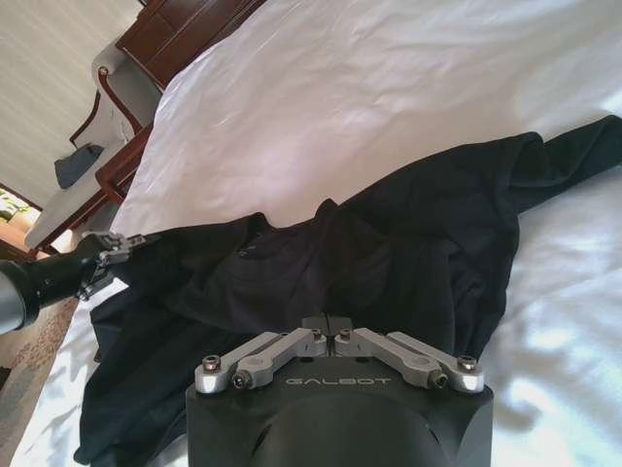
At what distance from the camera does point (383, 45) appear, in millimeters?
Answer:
549 mm, roughly.
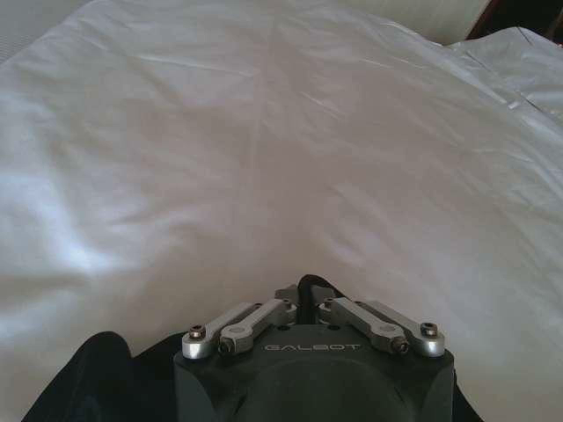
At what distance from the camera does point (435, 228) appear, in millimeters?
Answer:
395 mm, roughly.
